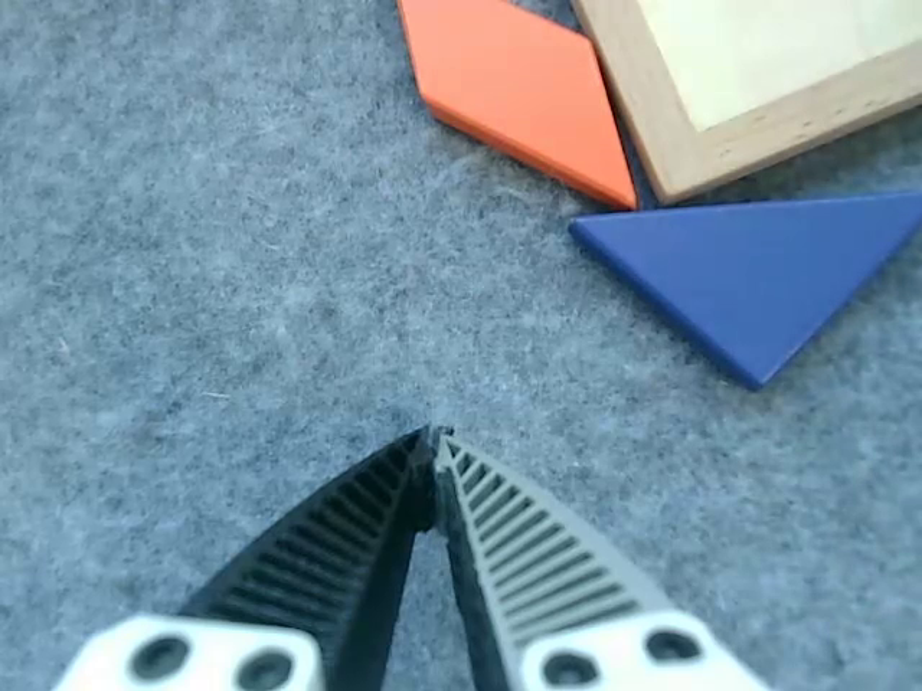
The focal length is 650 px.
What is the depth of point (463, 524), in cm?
9.8
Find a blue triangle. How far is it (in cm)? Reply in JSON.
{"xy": [751, 277], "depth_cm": 12.0}
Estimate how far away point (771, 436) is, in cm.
12.6
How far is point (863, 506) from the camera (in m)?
0.12
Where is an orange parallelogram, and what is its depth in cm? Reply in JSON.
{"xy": [510, 78], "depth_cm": 13.0}
